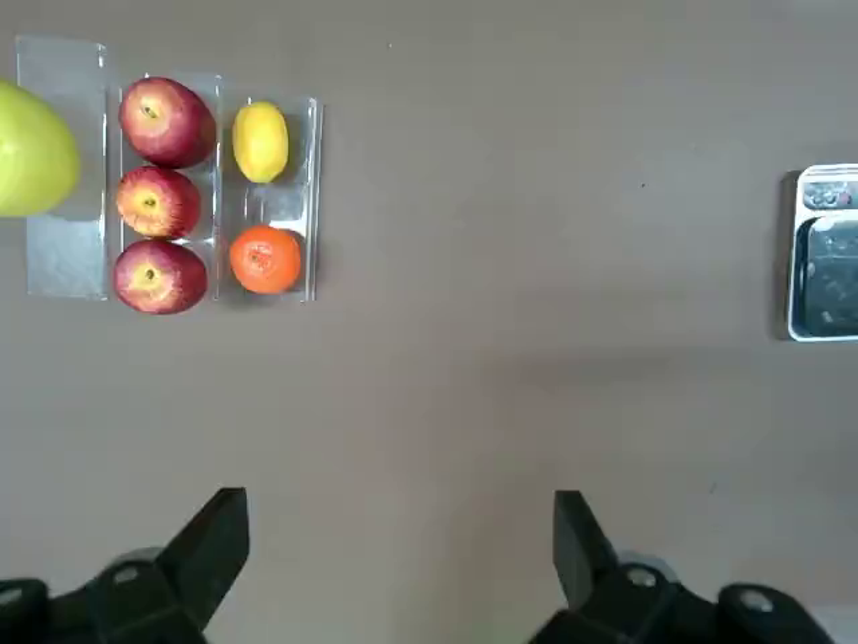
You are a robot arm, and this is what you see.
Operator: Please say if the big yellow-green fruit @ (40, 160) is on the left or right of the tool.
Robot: The big yellow-green fruit @ (40, 160)? left.
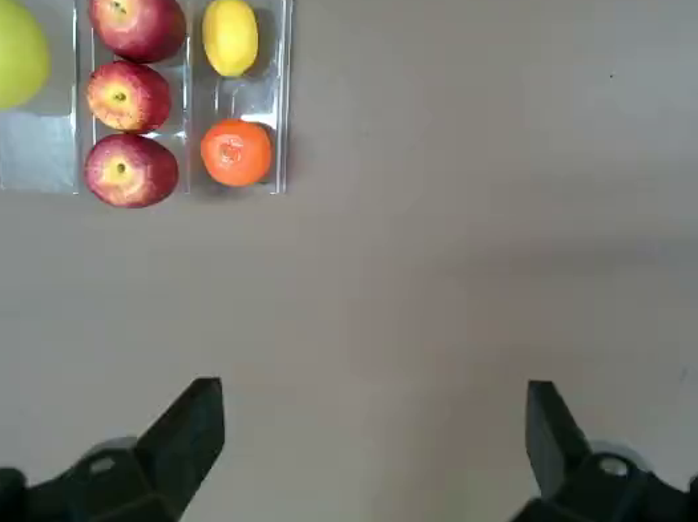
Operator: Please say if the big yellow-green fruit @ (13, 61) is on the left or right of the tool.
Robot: The big yellow-green fruit @ (13, 61)? left.
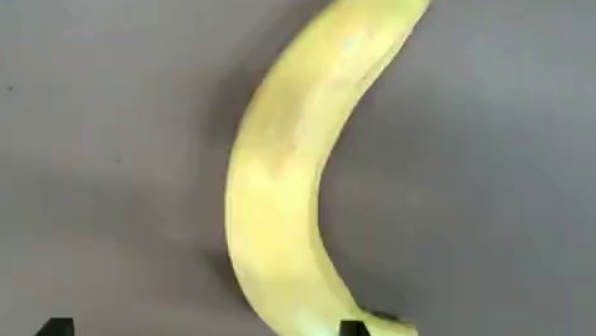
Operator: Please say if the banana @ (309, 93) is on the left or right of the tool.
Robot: The banana @ (309, 93)? right.
